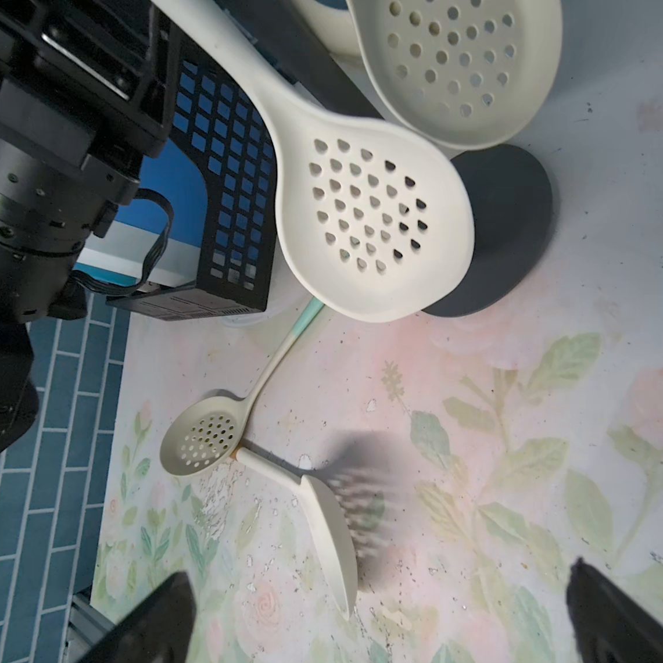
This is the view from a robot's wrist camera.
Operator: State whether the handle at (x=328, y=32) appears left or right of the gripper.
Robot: Hmm, left.
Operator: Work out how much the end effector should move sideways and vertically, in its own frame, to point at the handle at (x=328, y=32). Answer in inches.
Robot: It's 0.9 inches left and 5.4 inches up.
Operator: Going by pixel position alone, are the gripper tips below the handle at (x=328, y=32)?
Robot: Yes.
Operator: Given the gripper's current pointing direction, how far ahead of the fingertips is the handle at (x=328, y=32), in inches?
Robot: Around 6.8 inches forward.
